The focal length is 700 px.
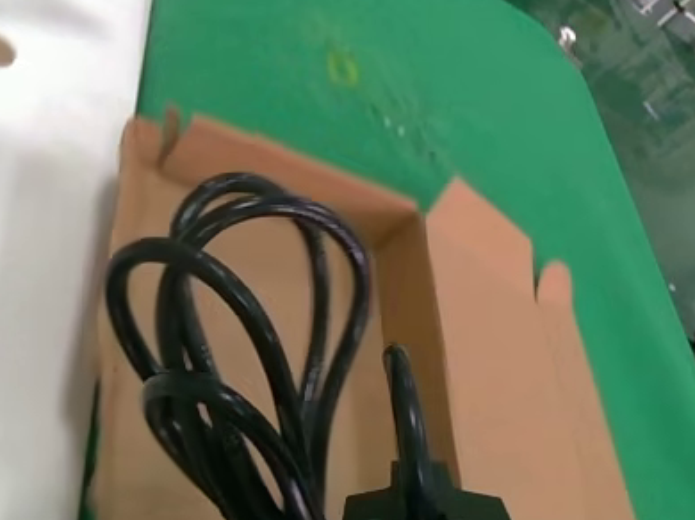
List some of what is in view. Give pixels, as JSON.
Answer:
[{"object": "cord", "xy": [227, 389]}]

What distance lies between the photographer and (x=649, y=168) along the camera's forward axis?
3.15 metres

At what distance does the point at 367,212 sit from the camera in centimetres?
49.1

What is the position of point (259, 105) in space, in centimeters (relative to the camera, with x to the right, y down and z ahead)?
(-6.8, -12.0, 54.2)

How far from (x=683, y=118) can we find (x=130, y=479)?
13.351 feet

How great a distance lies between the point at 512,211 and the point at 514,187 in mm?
36

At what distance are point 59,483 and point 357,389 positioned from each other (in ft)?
0.61

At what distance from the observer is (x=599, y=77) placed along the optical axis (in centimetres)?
337.7

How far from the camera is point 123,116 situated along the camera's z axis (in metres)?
0.46

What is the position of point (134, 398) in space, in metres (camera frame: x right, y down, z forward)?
(-0.100, 0.065, 0.335)

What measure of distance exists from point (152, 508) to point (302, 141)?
319 millimetres

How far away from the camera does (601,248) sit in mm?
731

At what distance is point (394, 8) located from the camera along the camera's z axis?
2.463 ft

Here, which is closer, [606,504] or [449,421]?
[449,421]

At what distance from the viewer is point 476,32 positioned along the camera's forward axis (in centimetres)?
83.6

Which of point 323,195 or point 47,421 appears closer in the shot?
point 47,421

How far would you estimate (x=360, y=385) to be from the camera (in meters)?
0.45

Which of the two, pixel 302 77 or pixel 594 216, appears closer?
pixel 302 77
